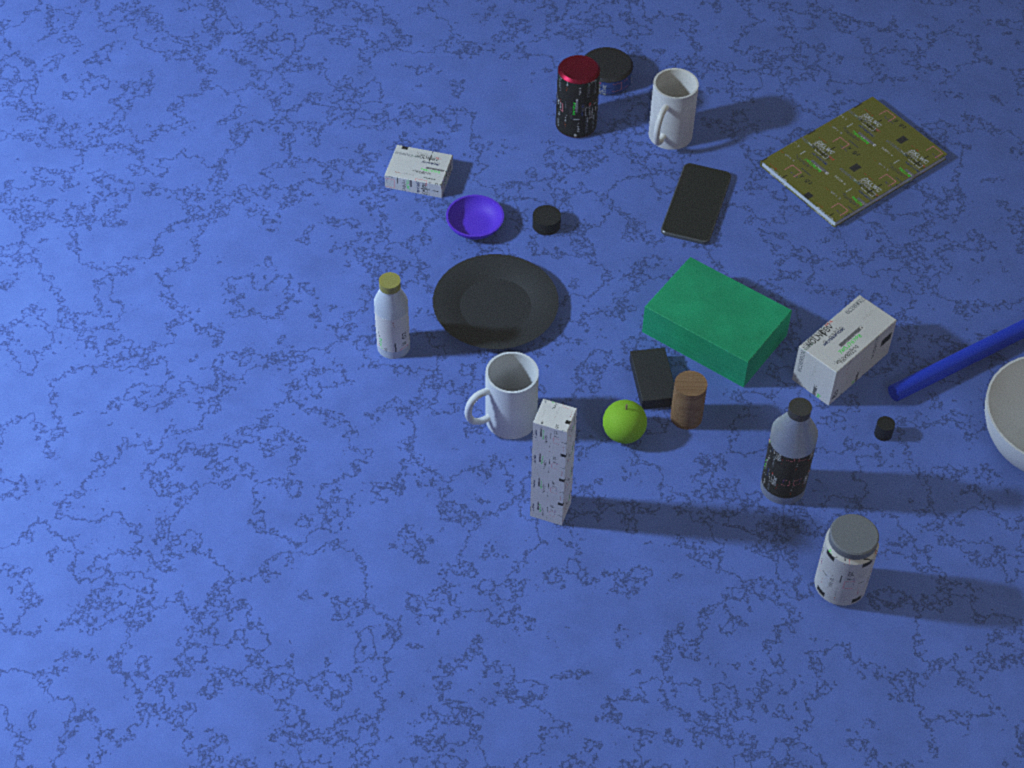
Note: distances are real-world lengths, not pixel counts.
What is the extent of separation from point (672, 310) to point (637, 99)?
505 millimetres

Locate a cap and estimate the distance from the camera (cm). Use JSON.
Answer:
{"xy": [884, 428], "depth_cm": 248.3}

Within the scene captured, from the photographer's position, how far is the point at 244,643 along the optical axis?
7.510ft

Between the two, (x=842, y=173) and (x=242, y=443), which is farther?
(x=842, y=173)

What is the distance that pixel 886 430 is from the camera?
8.139 feet

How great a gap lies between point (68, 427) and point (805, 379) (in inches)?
40.61

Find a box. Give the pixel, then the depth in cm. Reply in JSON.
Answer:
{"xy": [419, 171], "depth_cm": 277.8}

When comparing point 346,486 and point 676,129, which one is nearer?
point 346,486

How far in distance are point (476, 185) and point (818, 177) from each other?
1.745 feet

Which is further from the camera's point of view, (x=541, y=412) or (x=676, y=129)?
(x=676, y=129)

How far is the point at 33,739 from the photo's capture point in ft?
7.225

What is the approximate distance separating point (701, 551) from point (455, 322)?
50.9 cm

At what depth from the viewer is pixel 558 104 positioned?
283.3 cm

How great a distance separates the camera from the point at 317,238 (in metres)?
2.727

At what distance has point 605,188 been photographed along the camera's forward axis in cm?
280.0

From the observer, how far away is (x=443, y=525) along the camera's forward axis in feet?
7.889

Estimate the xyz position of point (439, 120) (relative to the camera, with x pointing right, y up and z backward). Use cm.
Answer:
(-11.6, 42.2, -289.0)

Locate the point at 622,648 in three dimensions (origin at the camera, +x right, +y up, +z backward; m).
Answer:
(0.140, -0.336, -2.291)

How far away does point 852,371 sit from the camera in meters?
2.528
